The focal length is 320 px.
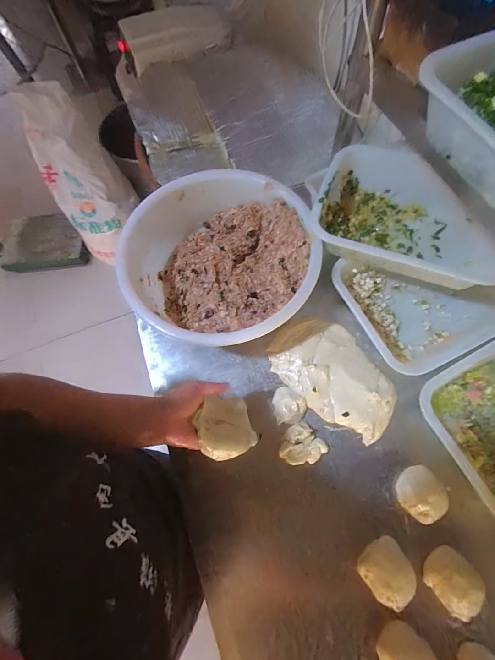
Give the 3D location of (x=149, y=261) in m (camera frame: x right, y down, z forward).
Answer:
(-0.215, -0.155, 0.699)

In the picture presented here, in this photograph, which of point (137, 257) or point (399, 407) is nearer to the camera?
point (399, 407)

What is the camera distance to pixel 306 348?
607 mm

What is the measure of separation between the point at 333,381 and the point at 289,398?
8.4cm

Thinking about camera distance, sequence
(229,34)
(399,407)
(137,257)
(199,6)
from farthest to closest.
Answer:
(229,34) > (199,6) > (137,257) > (399,407)

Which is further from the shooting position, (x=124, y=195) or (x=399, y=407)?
(x=124, y=195)

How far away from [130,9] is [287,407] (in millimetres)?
2070

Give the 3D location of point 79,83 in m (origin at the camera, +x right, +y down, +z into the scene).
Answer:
(-1.179, -1.740, 2.131)

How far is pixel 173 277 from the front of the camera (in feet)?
2.272

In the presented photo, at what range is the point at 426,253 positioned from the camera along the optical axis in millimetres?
602

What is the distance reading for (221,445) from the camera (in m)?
0.465

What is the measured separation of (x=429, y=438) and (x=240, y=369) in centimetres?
37.6

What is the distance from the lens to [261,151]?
966mm

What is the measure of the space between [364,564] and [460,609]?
0.136m

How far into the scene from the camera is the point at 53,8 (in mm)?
1617

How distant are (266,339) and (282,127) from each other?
2.308 ft

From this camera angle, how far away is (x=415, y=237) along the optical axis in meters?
0.613

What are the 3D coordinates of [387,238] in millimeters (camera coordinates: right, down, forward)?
(282, -185, 615)

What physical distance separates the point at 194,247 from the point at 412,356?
1.634ft

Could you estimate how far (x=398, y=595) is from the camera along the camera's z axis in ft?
1.568

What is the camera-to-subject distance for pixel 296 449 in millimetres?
556

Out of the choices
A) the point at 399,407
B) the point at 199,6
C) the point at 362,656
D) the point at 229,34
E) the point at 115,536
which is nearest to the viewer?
the point at 115,536

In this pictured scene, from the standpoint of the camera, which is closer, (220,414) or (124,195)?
(220,414)
